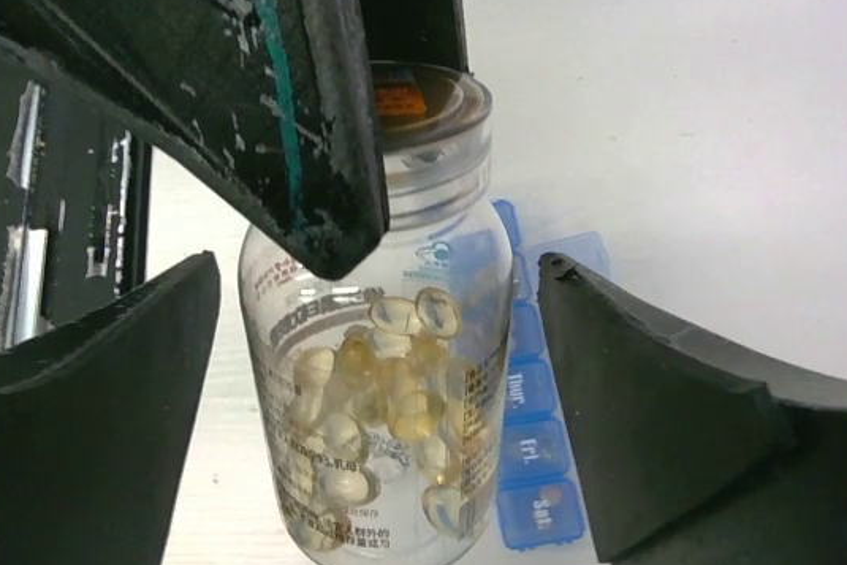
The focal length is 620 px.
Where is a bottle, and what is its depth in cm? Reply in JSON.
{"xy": [380, 363], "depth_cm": 9.9}
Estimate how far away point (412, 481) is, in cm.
10.8
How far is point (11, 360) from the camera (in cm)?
8.5
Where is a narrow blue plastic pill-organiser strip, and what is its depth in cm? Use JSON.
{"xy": [539, 502], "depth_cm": 29.0}
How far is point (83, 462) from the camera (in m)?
0.084
